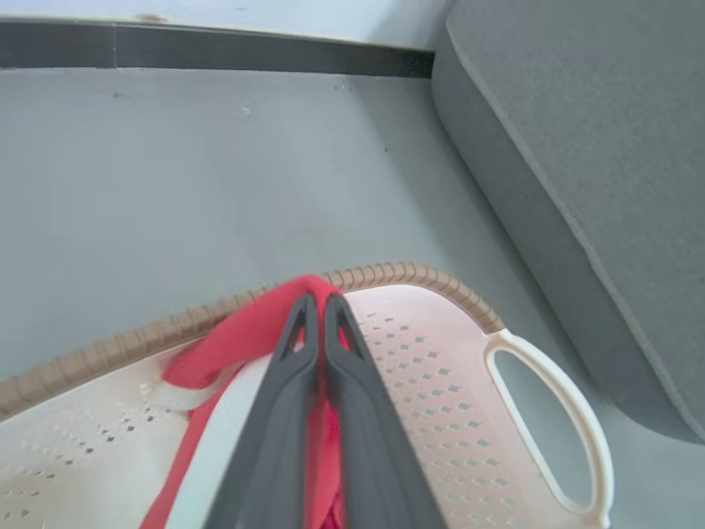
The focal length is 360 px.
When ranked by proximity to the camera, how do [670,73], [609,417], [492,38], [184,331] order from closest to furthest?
[184,331] → [670,73] → [492,38] → [609,417]

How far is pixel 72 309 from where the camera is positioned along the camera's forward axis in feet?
0.82

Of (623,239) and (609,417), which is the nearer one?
(623,239)

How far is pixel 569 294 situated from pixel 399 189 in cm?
20.9

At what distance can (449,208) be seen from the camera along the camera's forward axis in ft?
1.49

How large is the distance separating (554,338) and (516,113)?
24.4 cm

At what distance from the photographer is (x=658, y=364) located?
0.33m

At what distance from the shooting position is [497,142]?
387mm

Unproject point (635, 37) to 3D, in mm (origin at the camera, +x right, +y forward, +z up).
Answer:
(230, 288, 184)

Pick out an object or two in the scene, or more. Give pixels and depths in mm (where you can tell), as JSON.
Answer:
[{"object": "dark skirting strip", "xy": [153, 53], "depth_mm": 340}, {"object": "red clothing", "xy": [247, 334]}, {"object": "grey seat", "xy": [630, 184], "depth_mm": 312}]

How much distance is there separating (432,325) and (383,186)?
25.3cm

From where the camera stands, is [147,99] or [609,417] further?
[609,417]

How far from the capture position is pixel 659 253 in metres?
0.31

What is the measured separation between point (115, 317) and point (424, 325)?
22.9 centimetres

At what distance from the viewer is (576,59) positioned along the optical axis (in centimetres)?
31.9

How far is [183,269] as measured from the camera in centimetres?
30.0

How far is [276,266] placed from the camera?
0.33 meters

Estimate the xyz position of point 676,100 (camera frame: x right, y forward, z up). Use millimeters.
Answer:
(252, 279, 128)
